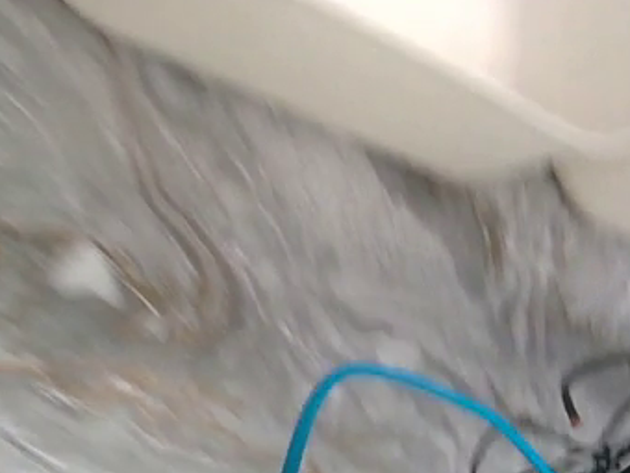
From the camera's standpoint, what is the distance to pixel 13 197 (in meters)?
0.217

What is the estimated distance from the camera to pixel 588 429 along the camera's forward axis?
0.361 m

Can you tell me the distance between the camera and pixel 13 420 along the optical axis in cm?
20.2

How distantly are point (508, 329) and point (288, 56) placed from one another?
0.176 meters

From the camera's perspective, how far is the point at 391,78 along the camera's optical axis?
24.1 cm

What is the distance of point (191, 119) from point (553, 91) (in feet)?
0.569

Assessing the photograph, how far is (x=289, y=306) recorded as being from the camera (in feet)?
0.885

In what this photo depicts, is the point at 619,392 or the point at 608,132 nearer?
the point at 608,132

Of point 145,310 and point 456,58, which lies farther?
point 456,58

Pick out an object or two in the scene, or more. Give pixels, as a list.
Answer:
- blue cable [434, 390]

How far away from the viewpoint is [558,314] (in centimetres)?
36.6

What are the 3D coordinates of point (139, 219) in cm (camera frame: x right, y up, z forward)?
(-5.9, 0.6, 24.1)

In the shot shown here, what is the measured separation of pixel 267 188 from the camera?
0.276 m

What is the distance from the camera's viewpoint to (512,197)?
365 mm

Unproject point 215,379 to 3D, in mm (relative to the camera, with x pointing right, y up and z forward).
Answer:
(-34, -49, 244)

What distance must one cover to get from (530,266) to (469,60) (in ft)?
0.342

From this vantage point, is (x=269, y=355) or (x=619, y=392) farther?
(x=619, y=392)

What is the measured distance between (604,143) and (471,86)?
2.84 inches
